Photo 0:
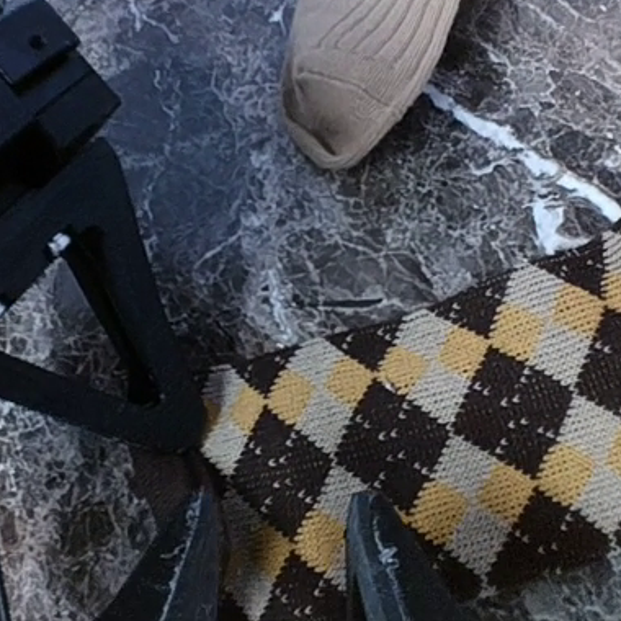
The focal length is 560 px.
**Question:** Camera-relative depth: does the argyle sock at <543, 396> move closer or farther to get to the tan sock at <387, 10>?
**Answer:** farther

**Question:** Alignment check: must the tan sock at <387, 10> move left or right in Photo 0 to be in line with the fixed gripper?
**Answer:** left

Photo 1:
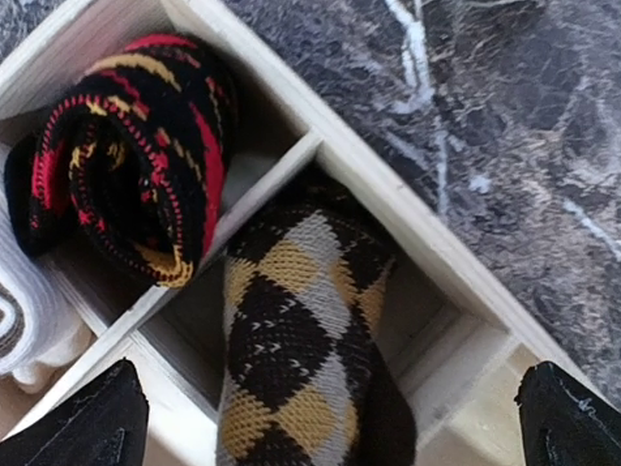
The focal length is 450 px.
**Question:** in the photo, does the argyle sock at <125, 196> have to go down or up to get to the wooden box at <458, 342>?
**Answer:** down

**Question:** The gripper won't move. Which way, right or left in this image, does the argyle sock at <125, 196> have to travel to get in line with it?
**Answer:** right

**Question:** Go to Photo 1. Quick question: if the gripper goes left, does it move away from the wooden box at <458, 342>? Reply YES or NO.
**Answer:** YES

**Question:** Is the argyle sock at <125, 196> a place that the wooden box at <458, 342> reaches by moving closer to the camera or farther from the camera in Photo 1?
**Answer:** closer

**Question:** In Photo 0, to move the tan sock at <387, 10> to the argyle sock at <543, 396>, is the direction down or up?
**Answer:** down

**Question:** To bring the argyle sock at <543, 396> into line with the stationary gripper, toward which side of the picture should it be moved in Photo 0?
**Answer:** left

